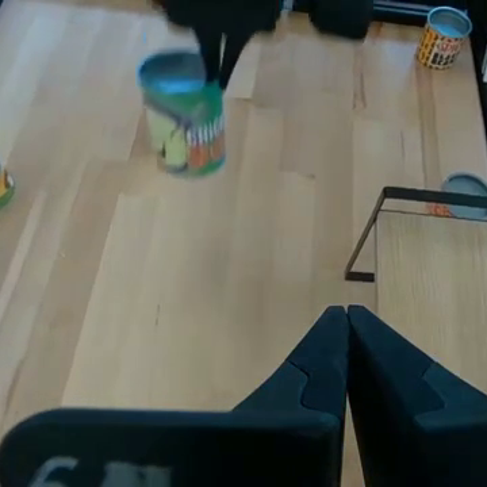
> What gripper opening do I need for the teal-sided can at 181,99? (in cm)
Close to 6.2 cm.
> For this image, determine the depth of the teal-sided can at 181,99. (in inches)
Roughly 12.9 in from the viewpoint.
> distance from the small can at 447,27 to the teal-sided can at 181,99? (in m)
Estimated: 0.471 m.
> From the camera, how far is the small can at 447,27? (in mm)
Roughly 626 mm from the viewpoint.
